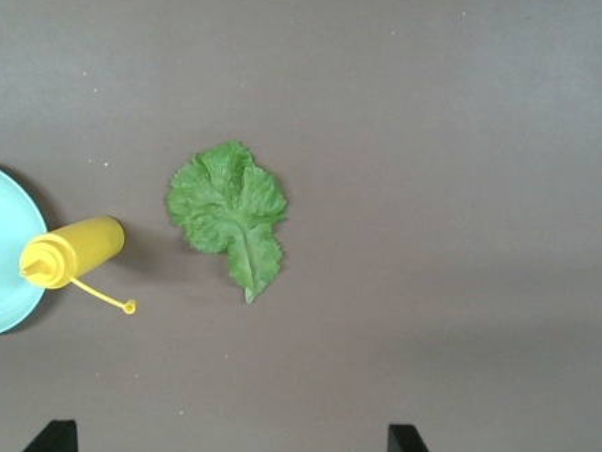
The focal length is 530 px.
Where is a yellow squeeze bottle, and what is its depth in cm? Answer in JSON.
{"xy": [58, 256], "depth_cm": 42.9}
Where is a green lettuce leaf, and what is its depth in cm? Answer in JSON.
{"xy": [224, 201], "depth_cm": 55.6}
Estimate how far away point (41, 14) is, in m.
0.54
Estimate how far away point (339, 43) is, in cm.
53.6
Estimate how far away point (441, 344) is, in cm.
58.8
